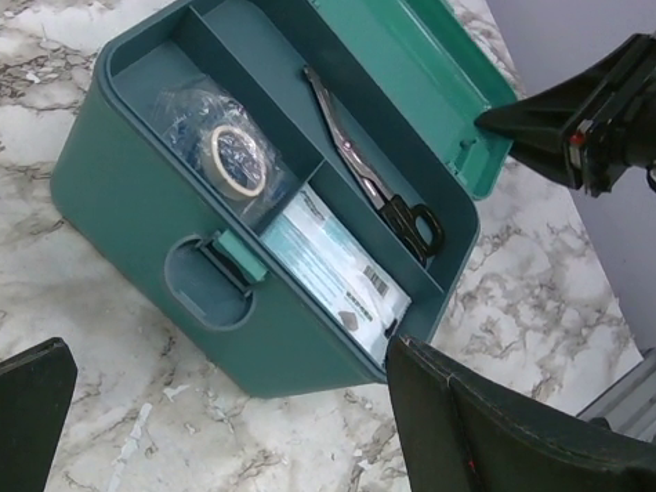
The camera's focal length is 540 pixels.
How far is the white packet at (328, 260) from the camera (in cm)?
30.5
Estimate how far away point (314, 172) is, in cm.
29.5
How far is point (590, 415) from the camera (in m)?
0.581
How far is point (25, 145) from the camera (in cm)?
33.5
